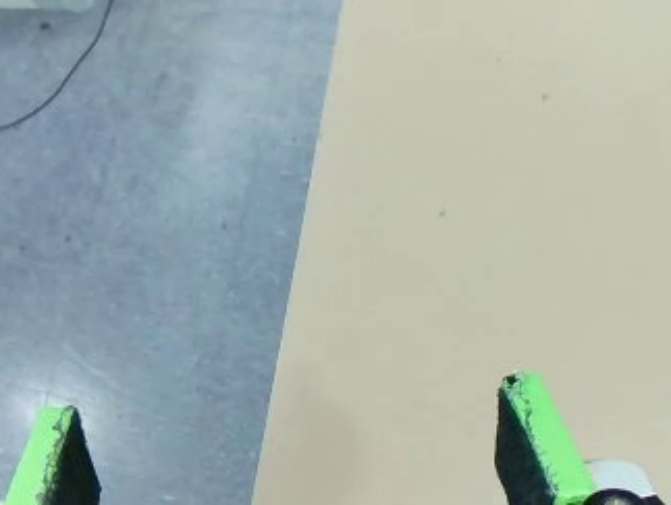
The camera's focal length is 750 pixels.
What's the spatial distance between the point at (23,335) and the point at (204,96) in metres? Format: JSON Answer: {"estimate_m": 0.6}
Can you tell how far the point at (626,73) is from the camera in metres? Format: JSON Answer: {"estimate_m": 0.4}
camera to the point at (23,335) distance pls
In metres, please. Format: JSON Answer: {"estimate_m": 1.4}
Depth to the point at (75,323), please. In metres, please. Format: JSON Answer: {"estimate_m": 1.4}
The point at (150,287) — depth in metres? Format: JSON Answer: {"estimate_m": 1.4}
Work out how far the point at (204,96) is from the camera's viewpoint. In metres, please. Format: JSON Answer: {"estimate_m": 1.5}
The point at (597,244) closer than 0.5 metres to the lens? Format: JSON Answer: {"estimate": true}
